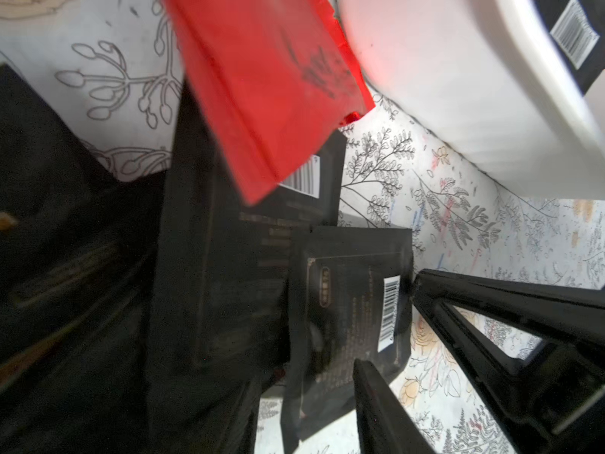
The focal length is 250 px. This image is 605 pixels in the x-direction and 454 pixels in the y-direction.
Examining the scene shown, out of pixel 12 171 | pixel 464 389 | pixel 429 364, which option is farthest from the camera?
pixel 464 389

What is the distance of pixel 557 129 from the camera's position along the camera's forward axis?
9.8cm

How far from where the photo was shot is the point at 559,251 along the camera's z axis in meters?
0.27

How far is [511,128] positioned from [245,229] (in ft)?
0.39

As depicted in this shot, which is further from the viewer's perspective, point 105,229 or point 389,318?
point 389,318

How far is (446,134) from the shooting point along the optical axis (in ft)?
0.45

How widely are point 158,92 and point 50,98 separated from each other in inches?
1.04

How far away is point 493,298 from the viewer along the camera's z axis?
11.2 centimetres

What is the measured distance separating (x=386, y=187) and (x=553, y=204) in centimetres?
23.8

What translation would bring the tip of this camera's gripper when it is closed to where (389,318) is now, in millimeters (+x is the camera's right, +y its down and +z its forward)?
(45, -7, 36)

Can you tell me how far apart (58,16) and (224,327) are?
9.1 cm

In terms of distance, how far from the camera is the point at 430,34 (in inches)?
3.28

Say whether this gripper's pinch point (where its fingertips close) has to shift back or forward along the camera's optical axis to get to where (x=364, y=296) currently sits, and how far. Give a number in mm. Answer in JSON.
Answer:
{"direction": "forward", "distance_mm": 21}

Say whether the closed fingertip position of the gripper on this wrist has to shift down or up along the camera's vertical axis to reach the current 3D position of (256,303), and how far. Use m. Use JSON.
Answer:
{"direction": "up", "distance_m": 0.028}

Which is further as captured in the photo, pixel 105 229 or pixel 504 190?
pixel 504 190

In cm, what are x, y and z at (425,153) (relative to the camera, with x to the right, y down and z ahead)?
(7.2, -4.0, 14.9)

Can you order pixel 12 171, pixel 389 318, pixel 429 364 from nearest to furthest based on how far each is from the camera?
pixel 12 171, pixel 389 318, pixel 429 364

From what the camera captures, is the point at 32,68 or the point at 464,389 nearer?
the point at 32,68

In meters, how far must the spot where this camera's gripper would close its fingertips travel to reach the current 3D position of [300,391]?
0.007

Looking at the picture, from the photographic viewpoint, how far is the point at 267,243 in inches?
3.26

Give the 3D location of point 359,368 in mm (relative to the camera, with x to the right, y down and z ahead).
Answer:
(19, 45, 87)

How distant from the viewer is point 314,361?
9.7cm

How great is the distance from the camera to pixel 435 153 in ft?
0.50

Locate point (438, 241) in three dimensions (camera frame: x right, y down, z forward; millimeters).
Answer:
(85, 9, 160)

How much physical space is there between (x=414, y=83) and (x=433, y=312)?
103 millimetres

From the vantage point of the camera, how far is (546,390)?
0.337 feet

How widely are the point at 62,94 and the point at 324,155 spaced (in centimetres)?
8.3
